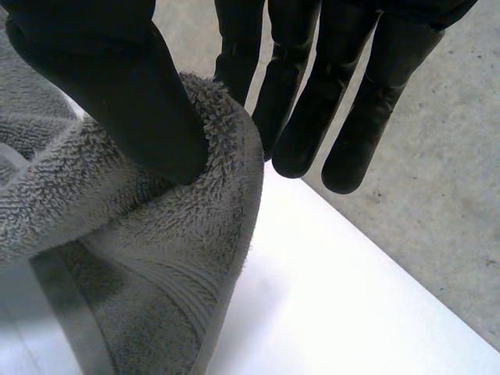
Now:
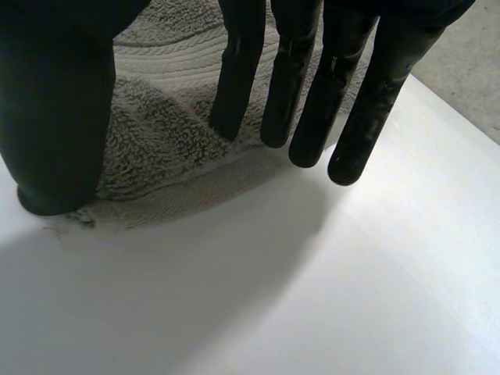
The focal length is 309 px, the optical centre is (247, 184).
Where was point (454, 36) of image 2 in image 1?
[436, 235]
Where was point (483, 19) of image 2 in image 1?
[462, 226]
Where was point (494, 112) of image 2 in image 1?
[487, 316]
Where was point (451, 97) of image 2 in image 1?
[440, 292]
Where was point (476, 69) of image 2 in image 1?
[462, 270]
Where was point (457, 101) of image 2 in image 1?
[447, 297]
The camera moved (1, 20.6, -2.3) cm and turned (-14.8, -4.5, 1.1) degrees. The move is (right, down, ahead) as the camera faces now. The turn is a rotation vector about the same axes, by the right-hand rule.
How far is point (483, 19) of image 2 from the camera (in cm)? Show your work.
In image 1: (462, 226)
Lens distortion: small
With the camera's turn undone = (462, 226) rotated by (14.8, 4.5, -1.1) degrees = (500, 141)
Parallax in y = 141 - 19 = 122 px
Pixels from centre = 141 - 184 = -43 px
Depth = (focal length × move down - pixels from centre × move ahead) / parallax = (309 × 20.6 - (-43) × (-2.3)) / 122 = (6365.4 - 98.9) / 122 = 6266.5 / 122 = 51.4 cm
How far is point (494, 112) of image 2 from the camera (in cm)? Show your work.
In image 1: (487, 316)
Lens distortion: small
With the camera's turn undone = (487, 316) rotated by (14.8, 4.5, -1.1) degrees = (511, 230)
Parallax in y = 230 - 112 = 118 px
Pixels from centre = 230 - 184 = 46 px
Depth = (focal length × move down - pixels from centre × move ahead) / parallax = (309 × 20.6 - 46 × (-2.3)) / 118 = (6365.4 - (-105.8)) / 118 = 6471.2 / 118 = 54.8 cm
